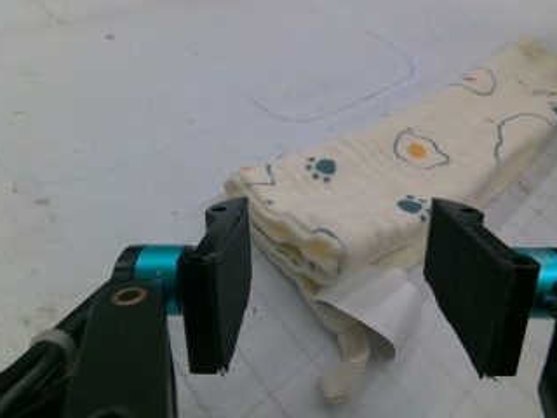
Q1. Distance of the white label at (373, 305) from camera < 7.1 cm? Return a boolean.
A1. false

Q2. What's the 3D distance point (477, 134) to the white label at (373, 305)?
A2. 12.7 cm

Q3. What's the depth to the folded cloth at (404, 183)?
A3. 17.5 cm

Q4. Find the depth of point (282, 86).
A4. 25.0 cm

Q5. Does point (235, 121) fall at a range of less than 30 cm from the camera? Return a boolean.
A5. true

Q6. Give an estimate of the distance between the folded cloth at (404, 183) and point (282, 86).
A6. 11.7 cm

